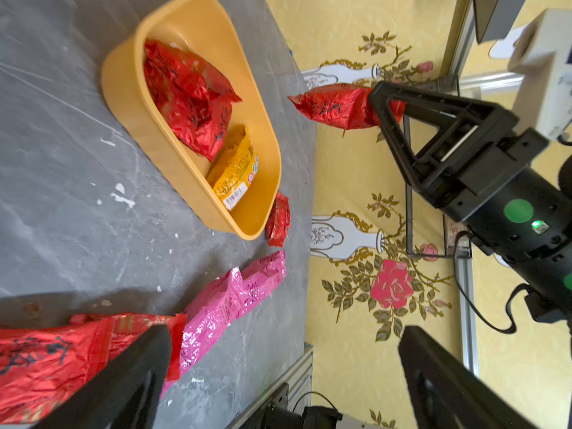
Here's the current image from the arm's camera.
Operator: Which direction, right or left, is a sideways-moving arm going if it passes over the red sachet near (335, 104) before the pink sachet near (232, 295)?
Robot: left
Operator: Starting at the camera, which would the arm touch after the longer straight move, the red sachet near (335, 104) or the pink sachet near (232, 295)?
Robot: the pink sachet
Operator: Taking image rows numbered from the top, is the row of the red sachet near (335, 104) minus the row of the pink sachet near (232, 295) positive or negative?
Robot: negative
Operator: Would it be wrong to deny that the pink sachet near (232, 295) is to the left of the red sachet near (335, 104), from the camera's perspective?
Robot: yes
Operator: If pixel size alone were used to judge real size, would that method underestimate or overestimate the pink sachet near (232, 295) relative to the red sachet near (335, 104)?
Robot: underestimate
